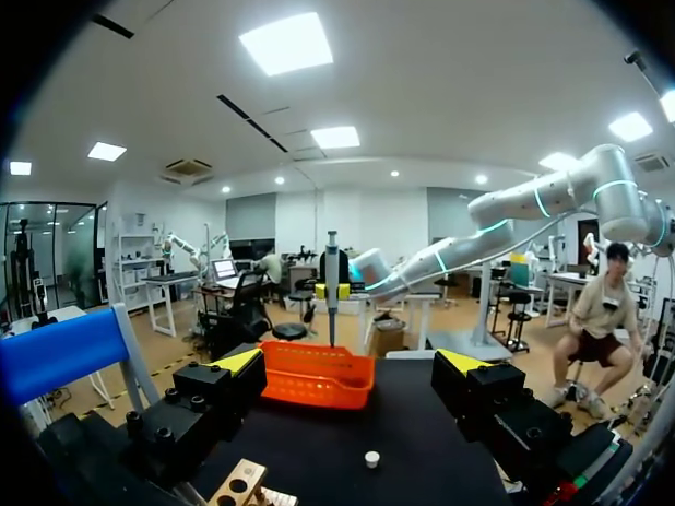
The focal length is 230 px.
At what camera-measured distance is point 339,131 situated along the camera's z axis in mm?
2756

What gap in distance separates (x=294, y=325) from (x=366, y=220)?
142.75 inches

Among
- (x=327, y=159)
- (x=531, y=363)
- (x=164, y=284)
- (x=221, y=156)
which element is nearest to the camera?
(x=531, y=363)

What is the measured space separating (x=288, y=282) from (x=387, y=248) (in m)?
2.294

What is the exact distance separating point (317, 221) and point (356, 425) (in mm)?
5231

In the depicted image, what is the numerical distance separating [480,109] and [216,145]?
345.6 centimetres

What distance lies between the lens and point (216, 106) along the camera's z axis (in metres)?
1.852

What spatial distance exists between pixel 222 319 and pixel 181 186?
412.3 centimetres

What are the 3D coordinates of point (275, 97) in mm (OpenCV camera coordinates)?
(-642, -1595, 1928)

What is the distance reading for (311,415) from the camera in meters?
0.386

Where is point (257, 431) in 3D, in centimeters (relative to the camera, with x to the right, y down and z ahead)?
(-15.7, 33.2, 32.3)

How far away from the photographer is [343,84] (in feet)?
5.868

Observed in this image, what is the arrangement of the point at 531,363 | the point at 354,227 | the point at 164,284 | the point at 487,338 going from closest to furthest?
the point at 531,363 → the point at 487,338 → the point at 164,284 → the point at 354,227

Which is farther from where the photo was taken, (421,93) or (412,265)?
(421,93)

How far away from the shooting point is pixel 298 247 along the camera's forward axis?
216.99 inches

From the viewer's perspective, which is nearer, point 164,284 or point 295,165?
point 164,284

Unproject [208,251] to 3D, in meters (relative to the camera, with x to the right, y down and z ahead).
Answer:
(-1.762, -0.038, 2.811)

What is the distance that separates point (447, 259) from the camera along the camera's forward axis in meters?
0.599

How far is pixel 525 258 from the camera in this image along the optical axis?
300.4 centimetres

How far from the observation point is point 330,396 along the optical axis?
406mm

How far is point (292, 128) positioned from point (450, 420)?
10.324 ft

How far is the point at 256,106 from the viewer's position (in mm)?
2032

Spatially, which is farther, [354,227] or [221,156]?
[354,227]
